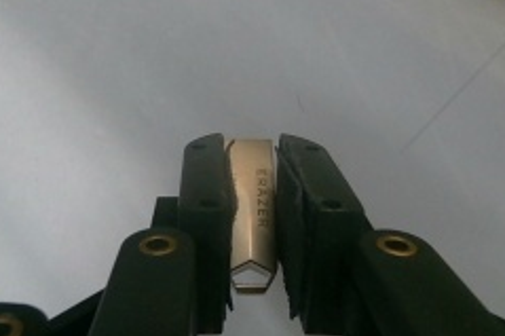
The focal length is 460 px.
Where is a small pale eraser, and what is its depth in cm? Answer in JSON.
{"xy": [254, 216], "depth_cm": 9.2}
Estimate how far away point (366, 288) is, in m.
0.064
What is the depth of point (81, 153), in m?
0.152
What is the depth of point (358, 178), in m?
0.143
